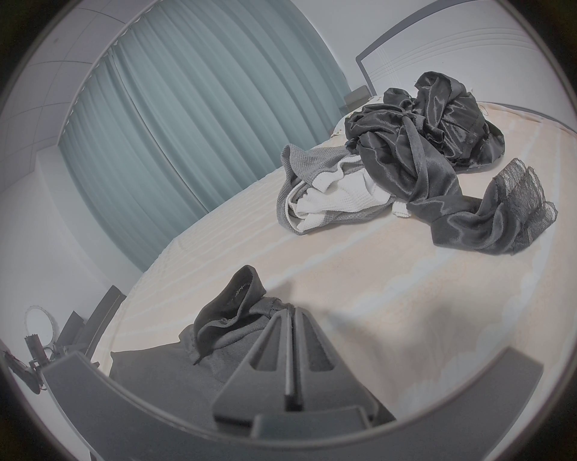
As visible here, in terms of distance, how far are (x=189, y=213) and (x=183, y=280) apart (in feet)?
4.433

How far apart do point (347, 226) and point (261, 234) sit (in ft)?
0.565

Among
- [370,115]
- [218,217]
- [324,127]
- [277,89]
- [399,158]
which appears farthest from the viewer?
[324,127]

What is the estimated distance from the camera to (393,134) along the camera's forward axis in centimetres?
13.1

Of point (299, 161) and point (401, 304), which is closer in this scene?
point (401, 304)

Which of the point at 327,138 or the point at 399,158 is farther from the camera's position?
the point at 327,138

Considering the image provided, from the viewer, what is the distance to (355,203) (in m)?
0.165

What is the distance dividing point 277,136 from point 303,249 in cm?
126.6

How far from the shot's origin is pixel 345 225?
0.653 ft

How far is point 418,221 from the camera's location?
13.7cm

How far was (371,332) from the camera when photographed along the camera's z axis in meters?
0.091

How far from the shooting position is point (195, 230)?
83.1 cm

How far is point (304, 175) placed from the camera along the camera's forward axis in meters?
0.205

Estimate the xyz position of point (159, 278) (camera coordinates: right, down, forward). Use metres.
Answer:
(-0.509, 0.188, 0.495)

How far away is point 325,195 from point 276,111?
128.4 centimetres

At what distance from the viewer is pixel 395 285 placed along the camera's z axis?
0.350 ft

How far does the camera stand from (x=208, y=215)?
1015 millimetres

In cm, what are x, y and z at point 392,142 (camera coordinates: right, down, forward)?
(11.2, -9.4, 13.2)

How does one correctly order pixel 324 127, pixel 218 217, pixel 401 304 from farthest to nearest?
pixel 324 127 > pixel 218 217 > pixel 401 304

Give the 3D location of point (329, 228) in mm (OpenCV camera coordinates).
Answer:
(58, -3, 211)

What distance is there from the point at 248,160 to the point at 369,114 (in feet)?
4.152

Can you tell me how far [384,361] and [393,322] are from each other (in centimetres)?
2.8

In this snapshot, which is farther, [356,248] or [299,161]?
[299,161]
